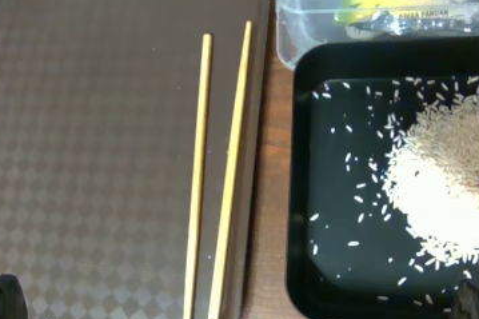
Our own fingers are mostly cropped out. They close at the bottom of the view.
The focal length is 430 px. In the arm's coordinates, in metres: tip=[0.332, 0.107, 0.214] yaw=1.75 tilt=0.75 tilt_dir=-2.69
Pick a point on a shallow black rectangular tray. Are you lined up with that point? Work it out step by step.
Shallow black rectangular tray: pixel (338, 278)
Where the gripper would land if lowered straight down: (311, 298)
Error right in the picture: about 0.019 m
Error up in the picture: about 0.013 m
Picture right, in the arm's axes = (cos(yaw), sin(yaw)) = (cos(1.75), sin(1.75)) = (-0.178, 0.984)
Picture up, in the arm's axes = (-sin(yaw), cos(yaw)) = (-0.984, -0.178)
Move = error right * picture right + error up * picture up = 0.019 * (-0.178, 0.984) + 0.013 * (-0.984, -0.178) = (-0.016, 0.016) m
Target = tip + move = (0.332, 0.107) + (-0.016, 0.016) = (0.316, 0.123) m
Distance to move = sqrt((-0.016)^2 + 0.016^2) = 0.023 m
Lined up (within 0.02 m)? 0.023 >= 0.02, so no
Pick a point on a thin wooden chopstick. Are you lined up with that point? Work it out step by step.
Thin wooden chopstick: pixel (223, 242)
Where the gripper would land if lowered straight down: (311, 298)
Error right in the picture: about -0.062 m
Error up in the picture: about 0.039 m
Picture right, in the arm's axes = (cos(yaw), sin(yaw)) = (cos(1.75), sin(1.75)) = (-0.178, 0.984)
Picture up, in the arm's axes = (-sin(yaw), cos(yaw)) = (-0.984, -0.178)
Move = error right * picture right + error up * picture up = -0.062 * (-0.178, 0.984) + 0.039 * (-0.984, -0.178) = (-0.027, -0.068) m
Target = tip + move = (0.332, 0.107) + (-0.027, -0.068) = (0.305, 0.039) m
Distance to move = sqrt((-0.027)^2 + (-0.068)^2) = 0.073 m
Lined up (within 0.02 m)? 0.073 >= 0.02, so no
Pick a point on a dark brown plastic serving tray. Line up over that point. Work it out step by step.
Dark brown plastic serving tray: pixel (56, 200)
Where the gripper would land if lowered straight down: (311, 298)
Error right in the picture: about -0.210 m
Error up in the picture: about 0.076 m
Picture right, in the arm's axes = (cos(yaw), sin(yaw)) = (cos(1.75), sin(1.75)) = (-0.178, 0.984)
Picture up, in the arm's axes = (-sin(yaw), cos(yaw)) = (-0.984, -0.178)
Move = error right * picture right + error up * picture up = -0.210 * (-0.178, 0.984) + 0.076 * (-0.984, -0.178) = (-0.037, -0.220) m
Target = tip + move = (0.332, 0.107) + (-0.037, -0.220) = (0.295, -0.113) m
Distance to move = sqrt((-0.037)^2 + (-0.220)^2) = 0.223 m
Already lined up (within 0.02 m)? 0.223 >= 0.02, so no
